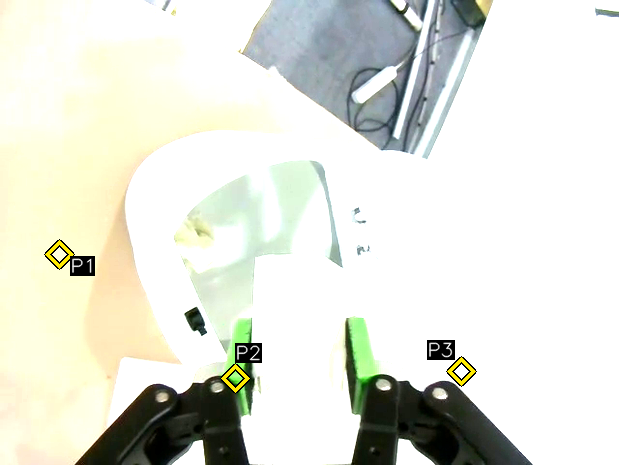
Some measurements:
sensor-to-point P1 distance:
221 millimeters
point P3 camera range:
140 millimeters
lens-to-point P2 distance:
104 millimeters
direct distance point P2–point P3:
99 millimeters
